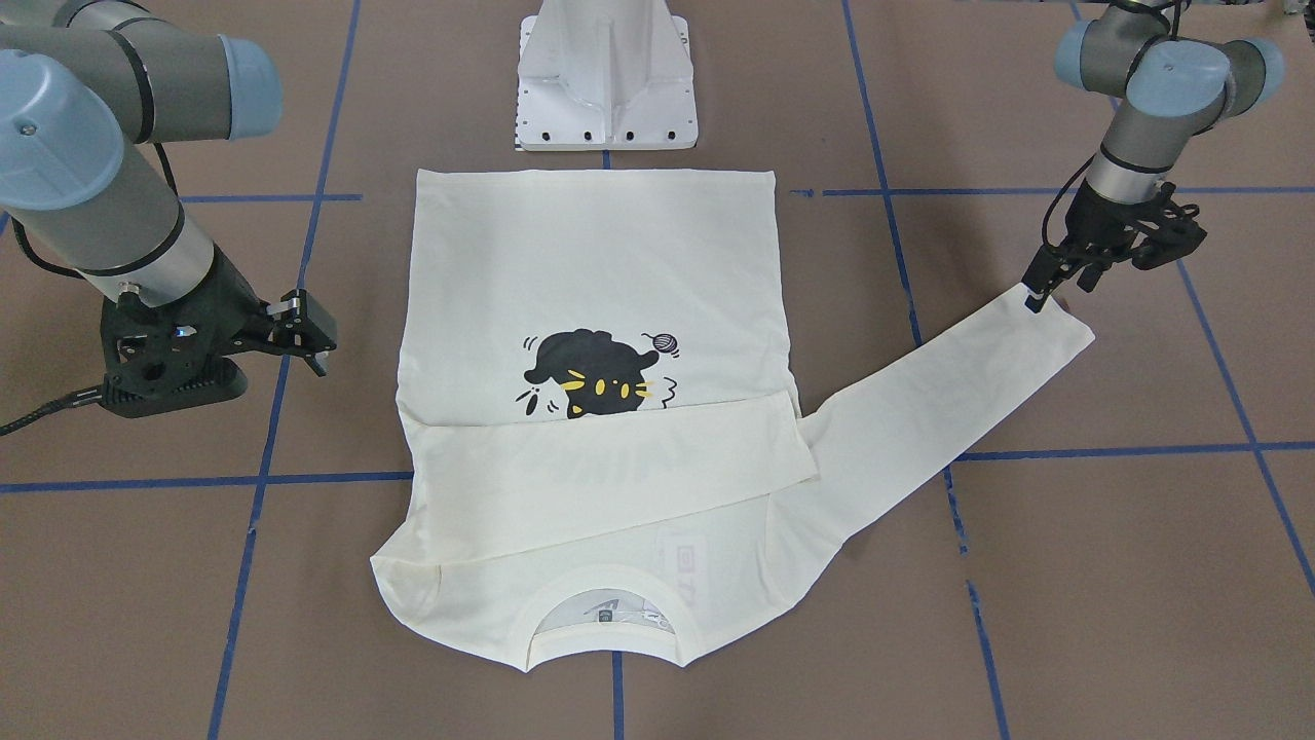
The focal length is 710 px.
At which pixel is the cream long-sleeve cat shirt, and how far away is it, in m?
(608, 436), 0.841 m
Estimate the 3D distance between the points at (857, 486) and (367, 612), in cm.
56.5
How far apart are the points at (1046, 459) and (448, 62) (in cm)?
101.0
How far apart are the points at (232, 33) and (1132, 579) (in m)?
1.445
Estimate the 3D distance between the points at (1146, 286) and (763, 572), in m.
0.677
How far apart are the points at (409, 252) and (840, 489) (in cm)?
63.1
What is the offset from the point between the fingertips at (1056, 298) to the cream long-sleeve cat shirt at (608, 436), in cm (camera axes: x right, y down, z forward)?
-58.3, 17.3, -9.2
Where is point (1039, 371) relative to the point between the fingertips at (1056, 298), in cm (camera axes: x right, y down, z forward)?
-3.3, 9.6, -1.9
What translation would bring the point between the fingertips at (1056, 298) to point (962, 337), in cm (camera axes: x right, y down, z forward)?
-12.8, 5.2, -0.8
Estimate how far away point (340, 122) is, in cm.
102.5
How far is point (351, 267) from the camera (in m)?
0.928
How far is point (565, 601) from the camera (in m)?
0.764
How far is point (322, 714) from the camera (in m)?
0.715
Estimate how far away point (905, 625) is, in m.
0.776
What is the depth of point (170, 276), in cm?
46.2
